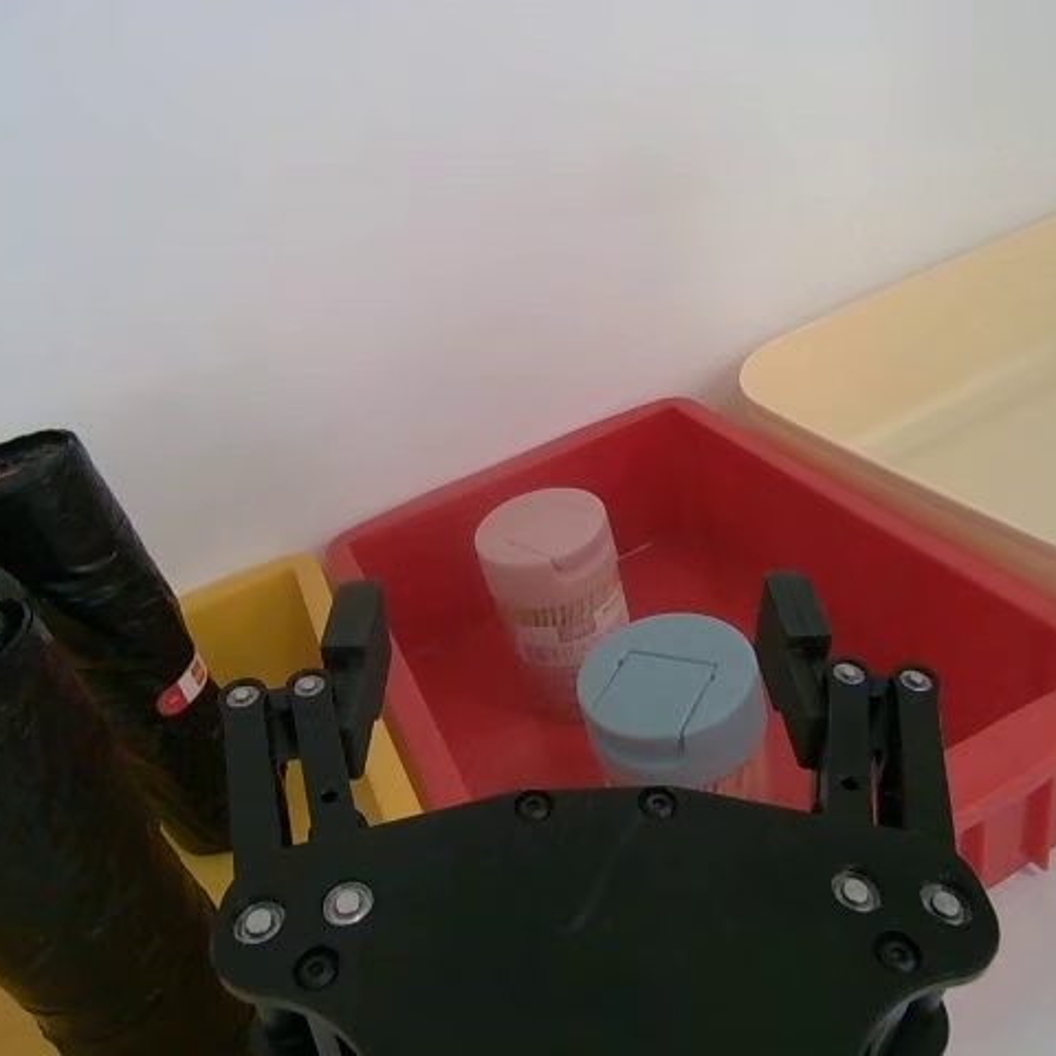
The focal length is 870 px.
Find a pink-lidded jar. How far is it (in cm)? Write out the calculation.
Pixel: (551, 577)
Edges: (499, 615), (619, 578)
Size in pixels = sqrt((619 - 499)**2 + (615 - 578)**2) = 126 px
Actual size ~ 4.7 cm
Distance from the camera = focal length * actual size / size in pixels = 870 * 4.7 / 126 = 32.5 cm
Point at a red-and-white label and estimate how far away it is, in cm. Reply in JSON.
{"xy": [183, 687], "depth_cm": 28.3}
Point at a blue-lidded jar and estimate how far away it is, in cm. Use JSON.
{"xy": [665, 700], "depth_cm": 23.2}
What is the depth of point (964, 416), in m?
0.496
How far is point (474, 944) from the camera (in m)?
0.101
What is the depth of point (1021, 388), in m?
0.507
